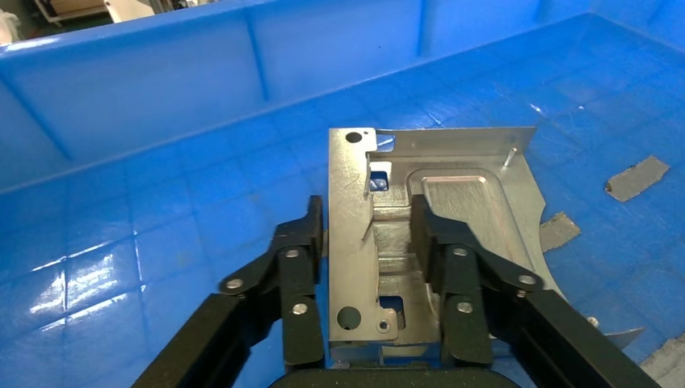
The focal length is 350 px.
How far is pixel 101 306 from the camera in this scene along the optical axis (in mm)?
208

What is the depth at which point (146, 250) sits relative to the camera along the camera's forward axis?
0.763ft

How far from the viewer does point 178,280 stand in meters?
0.218

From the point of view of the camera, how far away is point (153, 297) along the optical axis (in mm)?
211
